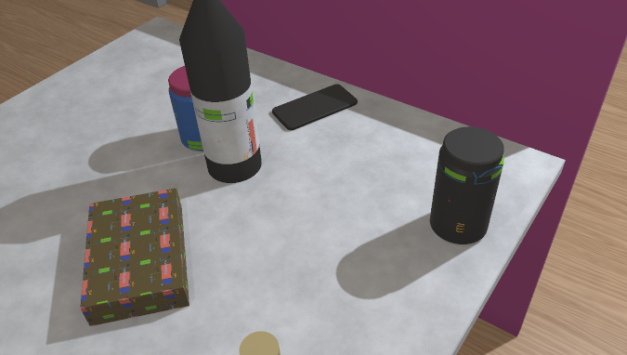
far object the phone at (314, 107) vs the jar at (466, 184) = The phone.
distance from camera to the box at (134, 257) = 29 inches.
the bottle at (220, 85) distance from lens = 31 inches.
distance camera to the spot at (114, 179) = 36 inches.
